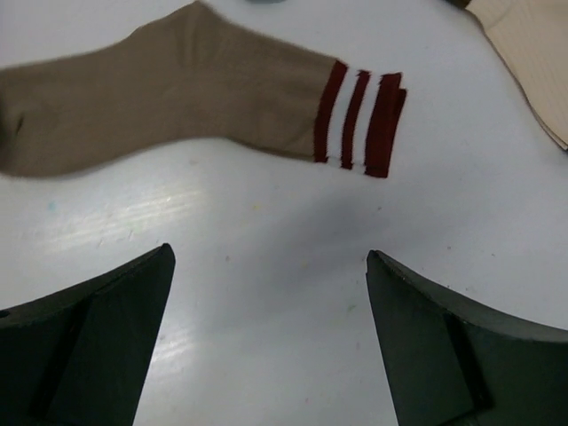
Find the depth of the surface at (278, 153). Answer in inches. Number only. 10.3
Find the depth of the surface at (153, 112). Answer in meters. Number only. 0.247
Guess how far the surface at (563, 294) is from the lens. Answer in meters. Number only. 0.293
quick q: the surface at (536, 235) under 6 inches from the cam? No
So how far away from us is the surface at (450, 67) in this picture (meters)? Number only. 0.278
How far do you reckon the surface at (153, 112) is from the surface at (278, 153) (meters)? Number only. 0.094
